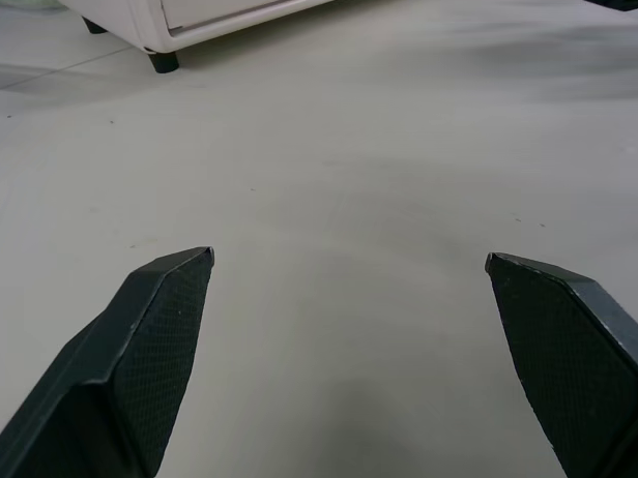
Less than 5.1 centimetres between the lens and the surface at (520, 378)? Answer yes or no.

no

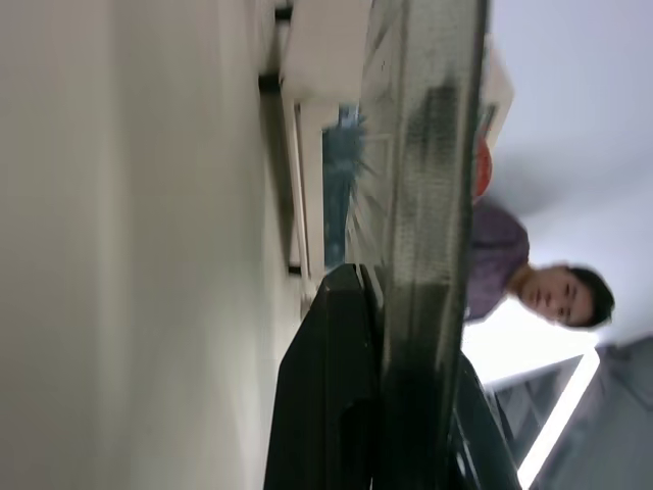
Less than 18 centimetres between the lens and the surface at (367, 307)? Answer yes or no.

yes

